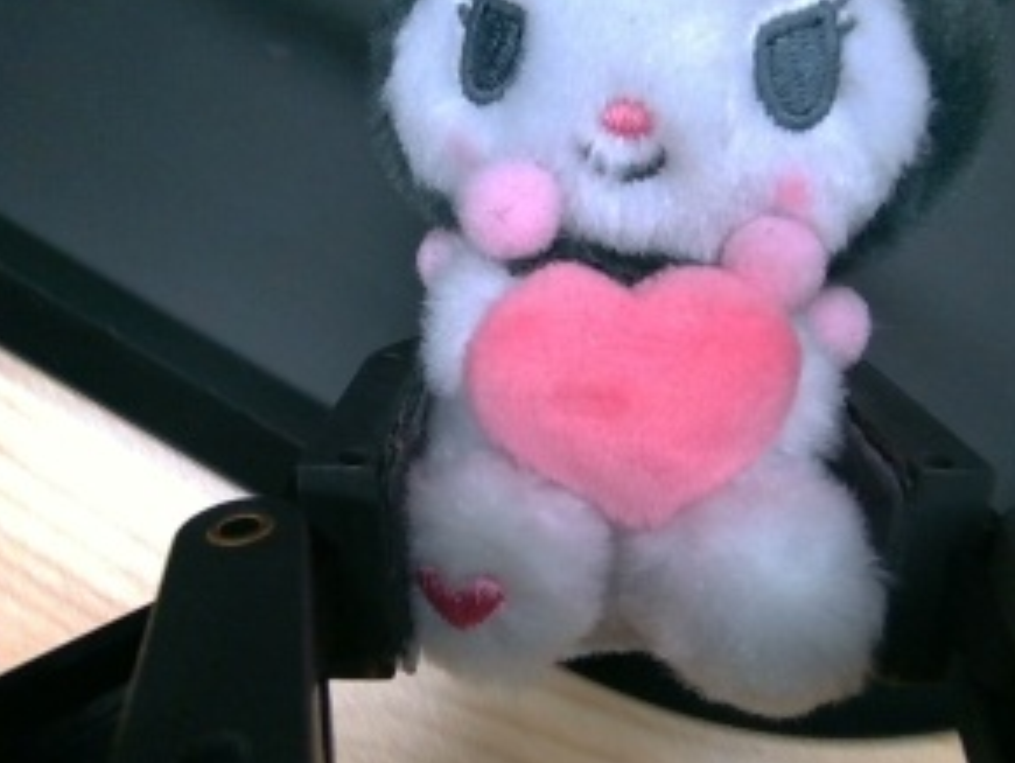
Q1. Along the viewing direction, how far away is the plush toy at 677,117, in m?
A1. about 0.065 m

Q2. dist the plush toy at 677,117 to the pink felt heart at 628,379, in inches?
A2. about 0.9 in

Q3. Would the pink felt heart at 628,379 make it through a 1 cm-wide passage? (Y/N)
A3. N

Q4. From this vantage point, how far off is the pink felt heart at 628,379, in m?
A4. about 0.063 m

